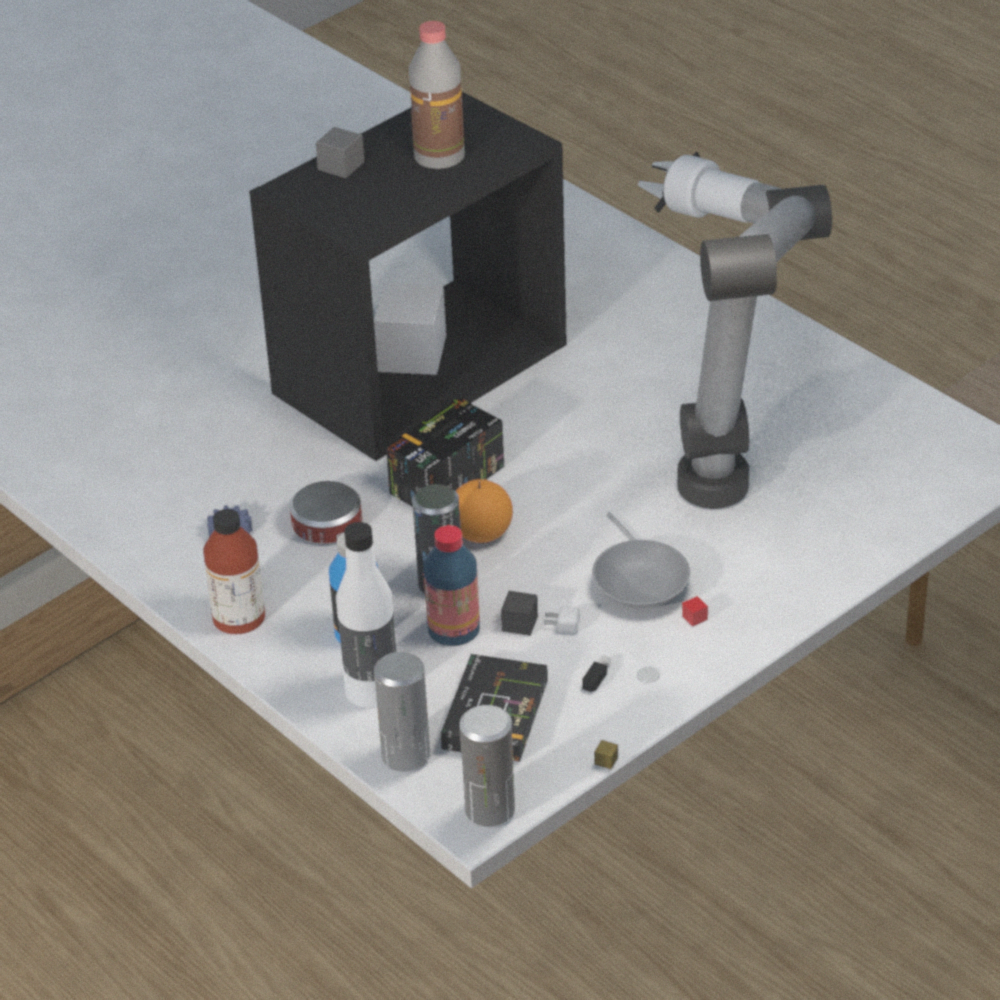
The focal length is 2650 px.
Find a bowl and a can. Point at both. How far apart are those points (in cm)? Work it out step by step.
Bowl: pixel (641, 573), depth: about 307.4 cm
Can: pixel (324, 511), depth: about 313.2 cm
Gap across the image: about 37.8 cm
Depth gap = 313.2 - 307.4 = 5.8 cm
Straight-line distance = sqrt(gap across the image^2 + depth gap^2) = sqrt(37.8^2 + 5.8^2) = 38.2 cm
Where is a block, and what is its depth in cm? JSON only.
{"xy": [695, 611], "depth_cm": 299.5}
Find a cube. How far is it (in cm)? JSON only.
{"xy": [606, 754], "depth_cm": 282.7}
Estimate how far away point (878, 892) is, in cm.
384.6
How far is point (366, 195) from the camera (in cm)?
316.0
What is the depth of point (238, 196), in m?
3.73
